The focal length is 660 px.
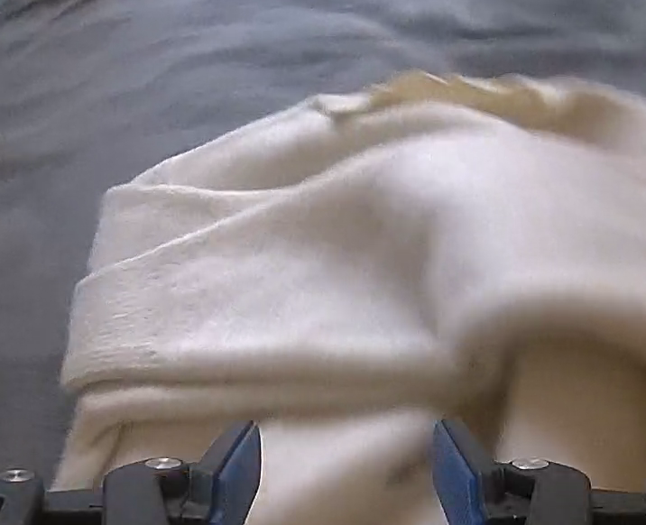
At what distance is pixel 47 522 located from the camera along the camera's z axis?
8.4 cm

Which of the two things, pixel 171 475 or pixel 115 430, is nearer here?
pixel 171 475

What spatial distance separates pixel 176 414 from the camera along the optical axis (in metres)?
0.30

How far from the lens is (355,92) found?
18.38 inches

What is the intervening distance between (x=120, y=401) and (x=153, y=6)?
537 mm

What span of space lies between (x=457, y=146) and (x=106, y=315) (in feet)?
0.70

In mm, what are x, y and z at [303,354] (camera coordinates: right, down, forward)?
(-9, 42, 305)

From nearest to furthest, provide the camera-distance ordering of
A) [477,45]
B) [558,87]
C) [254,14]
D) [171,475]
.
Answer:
[171,475] < [558,87] < [477,45] < [254,14]

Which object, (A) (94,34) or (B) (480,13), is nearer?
(B) (480,13)

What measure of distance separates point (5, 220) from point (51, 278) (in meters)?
0.11

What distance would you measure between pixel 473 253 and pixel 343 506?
0.390 ft

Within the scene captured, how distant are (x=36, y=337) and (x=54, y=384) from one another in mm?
46

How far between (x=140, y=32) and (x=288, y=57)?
22.1 cm

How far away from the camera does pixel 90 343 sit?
35.2 cm

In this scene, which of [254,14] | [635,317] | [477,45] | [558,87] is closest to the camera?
[635,317]

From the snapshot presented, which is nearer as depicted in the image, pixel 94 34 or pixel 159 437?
pixel 159 437

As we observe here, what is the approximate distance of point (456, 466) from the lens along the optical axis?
10.6 cm

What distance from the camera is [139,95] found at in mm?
562

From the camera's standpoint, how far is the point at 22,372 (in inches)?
14.71

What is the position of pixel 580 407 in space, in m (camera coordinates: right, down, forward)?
(0.104, 0.058, 0.254)

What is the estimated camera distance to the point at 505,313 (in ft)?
0.86

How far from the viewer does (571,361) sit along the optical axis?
0.857ft

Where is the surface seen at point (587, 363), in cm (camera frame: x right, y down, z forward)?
(10.9, 4.1, 26.0)
